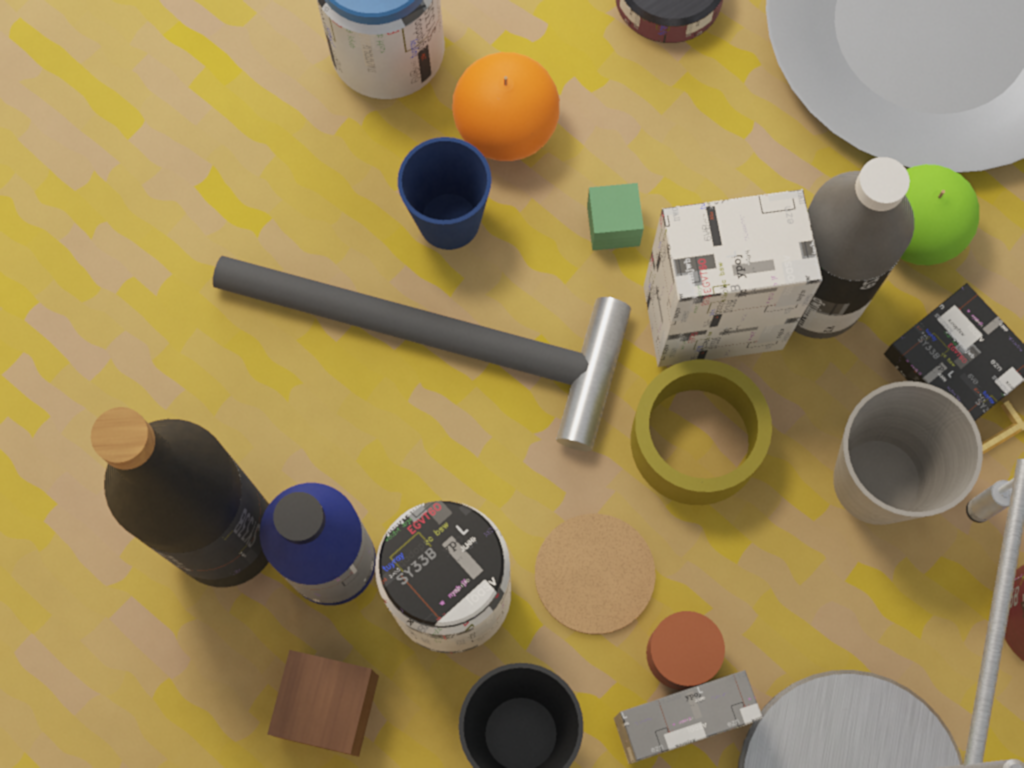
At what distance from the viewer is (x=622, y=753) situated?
3.460ft

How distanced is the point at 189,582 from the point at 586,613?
281 mm

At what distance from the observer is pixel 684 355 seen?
43.63 inches

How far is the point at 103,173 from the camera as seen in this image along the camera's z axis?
1.172 m

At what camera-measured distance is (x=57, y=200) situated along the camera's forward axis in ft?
3.826

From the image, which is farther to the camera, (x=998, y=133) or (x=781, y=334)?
(x=998, y=133)

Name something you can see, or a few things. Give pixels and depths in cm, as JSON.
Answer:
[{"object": "box", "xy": [687, 717], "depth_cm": 99.0}, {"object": "cup", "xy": [521, 719], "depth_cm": 105.7}]

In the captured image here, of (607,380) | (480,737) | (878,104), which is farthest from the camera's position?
(878,104)

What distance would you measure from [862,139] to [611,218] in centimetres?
20.4

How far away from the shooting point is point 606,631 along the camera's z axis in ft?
3.520

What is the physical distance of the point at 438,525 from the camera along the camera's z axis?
37.59 inches

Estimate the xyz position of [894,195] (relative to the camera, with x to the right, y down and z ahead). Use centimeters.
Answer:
(23.2, -11.4, 93.3)

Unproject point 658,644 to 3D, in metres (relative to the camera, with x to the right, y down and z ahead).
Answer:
(0.099, 0.176, 1.035)

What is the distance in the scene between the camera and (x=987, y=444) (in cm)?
110.5

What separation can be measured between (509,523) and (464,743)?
0.192m

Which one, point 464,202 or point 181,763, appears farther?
point 464,202

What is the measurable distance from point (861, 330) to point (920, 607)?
0.206m

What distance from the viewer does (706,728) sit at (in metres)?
0.988
